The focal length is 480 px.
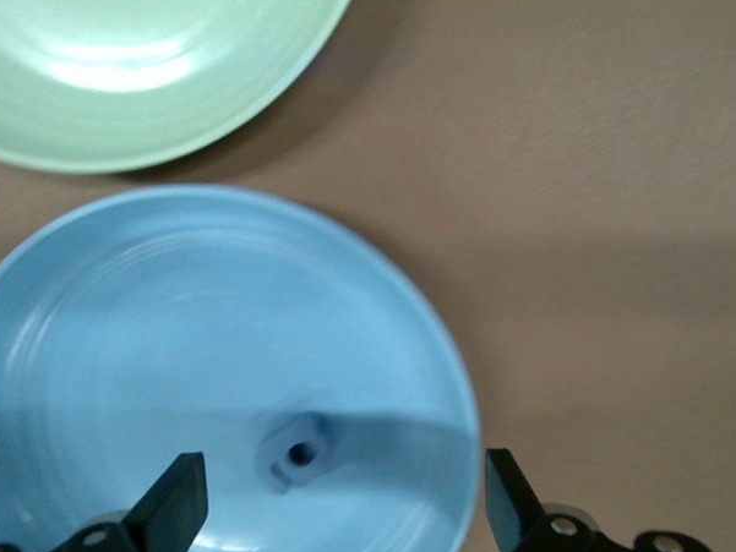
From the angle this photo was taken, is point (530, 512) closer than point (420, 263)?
Yes

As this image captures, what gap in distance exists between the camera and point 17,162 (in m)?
0.153

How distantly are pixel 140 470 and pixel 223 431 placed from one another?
4.0cm

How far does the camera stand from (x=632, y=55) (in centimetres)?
17.1

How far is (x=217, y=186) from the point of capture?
0.600 feet

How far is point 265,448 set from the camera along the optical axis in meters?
0.182

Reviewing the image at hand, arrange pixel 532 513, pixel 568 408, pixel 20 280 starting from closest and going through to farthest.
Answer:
pixel 532 513, pixel 20 280, pixel 568 408

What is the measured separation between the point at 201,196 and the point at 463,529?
15.3 centimetres

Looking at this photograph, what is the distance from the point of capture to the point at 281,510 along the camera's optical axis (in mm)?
197

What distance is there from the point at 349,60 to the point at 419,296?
90mm

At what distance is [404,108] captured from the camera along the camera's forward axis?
177mm

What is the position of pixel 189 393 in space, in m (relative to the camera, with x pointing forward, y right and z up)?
(0.192, -0.072, -0.048)

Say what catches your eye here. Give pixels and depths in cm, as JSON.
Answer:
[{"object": "small blue letter", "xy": [293, 449], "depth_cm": 18.5}, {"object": "blue plate", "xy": [132, 321], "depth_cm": 18.7}]

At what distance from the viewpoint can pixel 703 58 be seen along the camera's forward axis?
0.556 ft

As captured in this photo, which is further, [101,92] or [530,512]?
[101,92]

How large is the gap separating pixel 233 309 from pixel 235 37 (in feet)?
0.325

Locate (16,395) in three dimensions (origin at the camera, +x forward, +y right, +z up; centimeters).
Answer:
(18.4, -13.6, -4.6)

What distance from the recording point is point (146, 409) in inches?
7.61
